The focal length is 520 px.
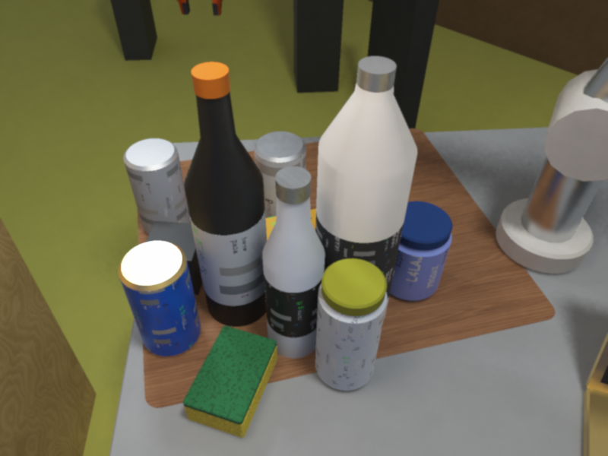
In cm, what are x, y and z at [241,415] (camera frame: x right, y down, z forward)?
(-5.9, 17.7, 48.9)

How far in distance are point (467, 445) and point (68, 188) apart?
75.34 inches

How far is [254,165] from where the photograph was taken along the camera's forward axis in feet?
1.607

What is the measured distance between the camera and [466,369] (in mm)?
566

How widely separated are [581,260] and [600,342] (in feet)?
0.372

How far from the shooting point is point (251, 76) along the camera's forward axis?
2.704 meters

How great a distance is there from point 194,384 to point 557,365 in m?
0.391

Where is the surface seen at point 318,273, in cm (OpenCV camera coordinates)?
(1.4, 4.3, 49.2)

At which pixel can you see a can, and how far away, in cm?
(161,297), 50.0 cm

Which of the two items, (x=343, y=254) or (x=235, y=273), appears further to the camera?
(x=235, y=273)

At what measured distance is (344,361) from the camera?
0.501m

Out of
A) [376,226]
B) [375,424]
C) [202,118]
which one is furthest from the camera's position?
[375,424]

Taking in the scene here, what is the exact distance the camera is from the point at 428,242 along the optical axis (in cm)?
56.1

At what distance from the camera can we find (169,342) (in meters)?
0.551

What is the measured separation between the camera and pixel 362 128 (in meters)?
0.422

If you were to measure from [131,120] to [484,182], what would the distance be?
1970mm

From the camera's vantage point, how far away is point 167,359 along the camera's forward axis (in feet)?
1.873

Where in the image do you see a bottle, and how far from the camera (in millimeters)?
(226,206), 474 millimeters

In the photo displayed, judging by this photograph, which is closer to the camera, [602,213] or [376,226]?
[376,226]

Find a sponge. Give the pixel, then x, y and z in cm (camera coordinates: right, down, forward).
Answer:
[231,381], at (-7.2, 15.2, 51.4)
